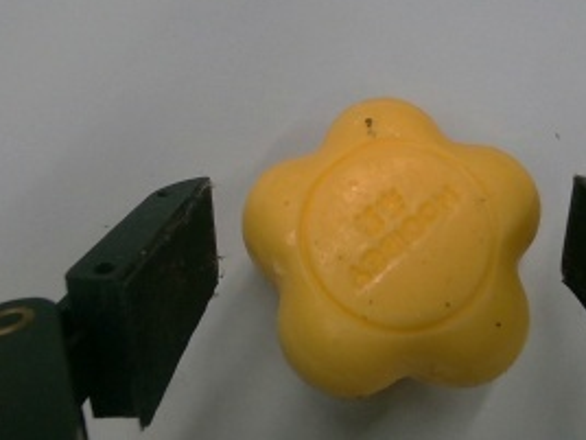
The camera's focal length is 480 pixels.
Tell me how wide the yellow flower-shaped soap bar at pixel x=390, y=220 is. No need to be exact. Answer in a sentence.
The yellow flower-shaped soap bar at pixel x=390, y=220 is roughly 6cm across.
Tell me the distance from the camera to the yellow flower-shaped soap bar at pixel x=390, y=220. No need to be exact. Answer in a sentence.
The depth of the yellow flower-shaped soap bar at pixel x=390, y=220 is 9cm.
